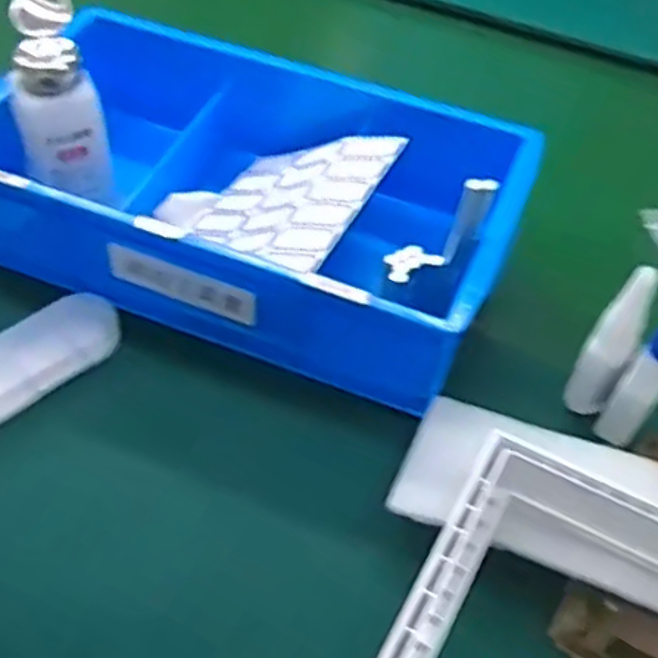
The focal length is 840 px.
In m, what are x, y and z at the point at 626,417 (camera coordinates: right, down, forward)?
(0.175, 0.053, 0.503)

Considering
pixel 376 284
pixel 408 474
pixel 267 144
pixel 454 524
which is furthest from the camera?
pixel 267 144

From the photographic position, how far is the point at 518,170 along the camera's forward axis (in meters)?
0.552

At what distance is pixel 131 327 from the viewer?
0.537m

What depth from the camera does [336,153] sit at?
0.589m

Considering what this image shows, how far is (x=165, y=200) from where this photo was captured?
0.580m

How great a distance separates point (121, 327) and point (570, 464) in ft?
0.938

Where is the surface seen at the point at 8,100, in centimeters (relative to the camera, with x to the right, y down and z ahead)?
(-21.1, -14.9, 55.6)

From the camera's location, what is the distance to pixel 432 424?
0.481 m

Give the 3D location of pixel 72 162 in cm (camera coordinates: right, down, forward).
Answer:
(-16.8, -10.8, 55.3)

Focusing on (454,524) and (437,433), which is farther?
(437,433)

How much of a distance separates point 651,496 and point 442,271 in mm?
176

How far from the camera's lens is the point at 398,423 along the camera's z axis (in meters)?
0.537

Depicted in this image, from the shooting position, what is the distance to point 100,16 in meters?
0.614

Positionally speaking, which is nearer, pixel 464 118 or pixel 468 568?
pixel 468 568

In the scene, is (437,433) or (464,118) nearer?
(437,433)

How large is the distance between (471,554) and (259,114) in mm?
408

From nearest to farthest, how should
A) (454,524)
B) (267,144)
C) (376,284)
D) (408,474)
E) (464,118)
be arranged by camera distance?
(454,524)
(408,474)
(376,284)
(464,118)
(267,144)

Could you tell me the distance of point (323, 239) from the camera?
517 millimetres

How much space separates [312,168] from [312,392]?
157 millimetres

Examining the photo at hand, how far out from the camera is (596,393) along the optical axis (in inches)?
20.15

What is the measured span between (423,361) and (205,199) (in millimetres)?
213

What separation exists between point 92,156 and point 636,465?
0.384m
